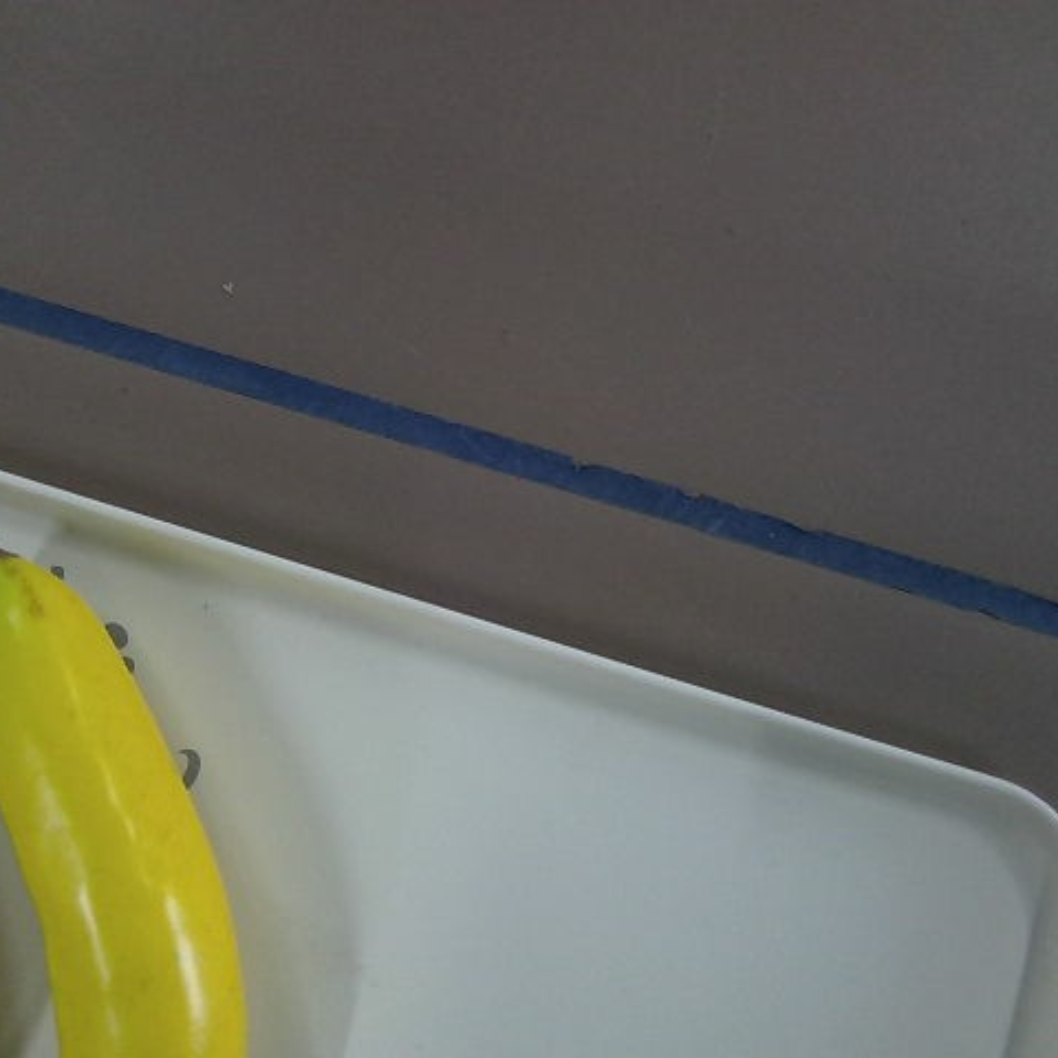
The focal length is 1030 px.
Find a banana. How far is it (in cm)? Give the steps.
Pixel: (98, 810)
Edges: (9, 831), (180, 780)
Size in the image = √((180 − 9)² + (831 − 780)²) = 178 px
True size ≈ 4.0 cm
Depth = focal length × true size ÷ size in the image = 1030 × 4.0 ÷ 178 = 23.1 cm
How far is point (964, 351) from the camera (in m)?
0.292
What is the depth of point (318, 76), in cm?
30.0
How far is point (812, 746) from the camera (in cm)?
27.2
